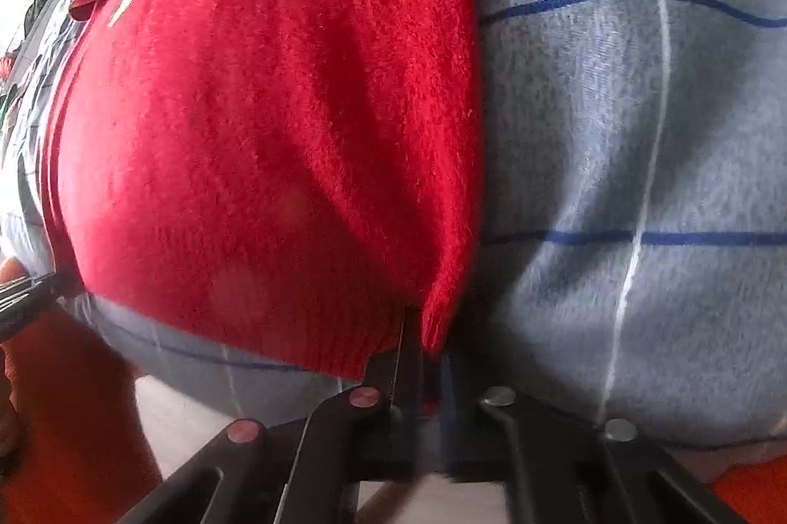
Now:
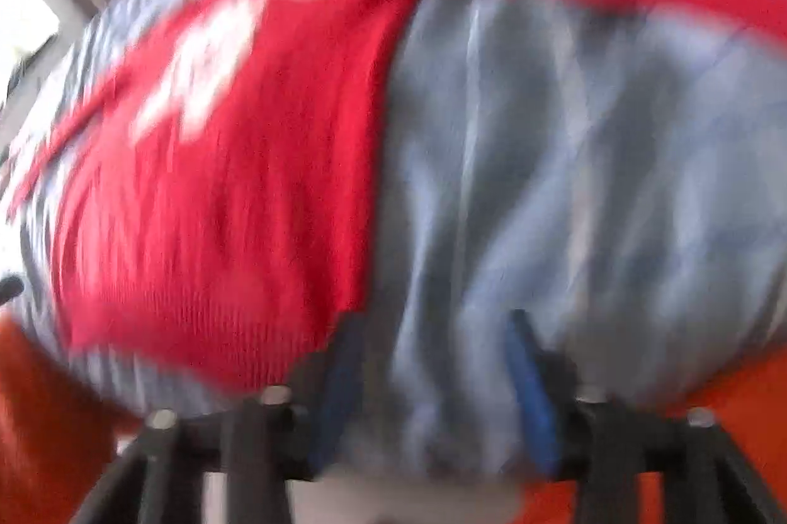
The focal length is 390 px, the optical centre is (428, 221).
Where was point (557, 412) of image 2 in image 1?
on the gripper
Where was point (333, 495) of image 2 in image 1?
hidden
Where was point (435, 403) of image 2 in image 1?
hidden
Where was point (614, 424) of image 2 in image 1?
on the gripper
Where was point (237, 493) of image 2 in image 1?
on the gripper
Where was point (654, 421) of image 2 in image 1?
on the gripper
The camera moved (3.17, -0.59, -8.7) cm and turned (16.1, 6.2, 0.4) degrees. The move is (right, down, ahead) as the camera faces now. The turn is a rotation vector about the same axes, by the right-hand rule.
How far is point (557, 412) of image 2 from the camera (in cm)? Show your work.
Match in image 1: it moves with the camera, so can't triangulate
Depth by eye: about 7.3 cm
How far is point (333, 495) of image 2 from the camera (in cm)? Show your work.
Match in image 1: hidden, so can't triangulate
Depth by eye: about 52.7 cm
